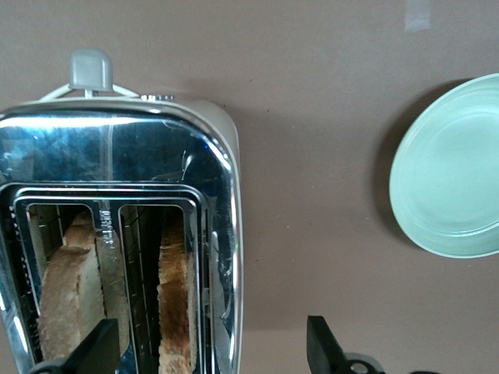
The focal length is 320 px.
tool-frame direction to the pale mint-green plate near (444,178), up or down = up
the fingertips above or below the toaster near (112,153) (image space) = below
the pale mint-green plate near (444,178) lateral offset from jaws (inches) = right 9
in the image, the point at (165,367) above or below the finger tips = below
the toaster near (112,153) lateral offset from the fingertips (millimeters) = left 53
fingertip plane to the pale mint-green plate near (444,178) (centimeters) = 20
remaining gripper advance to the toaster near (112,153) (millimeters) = 10
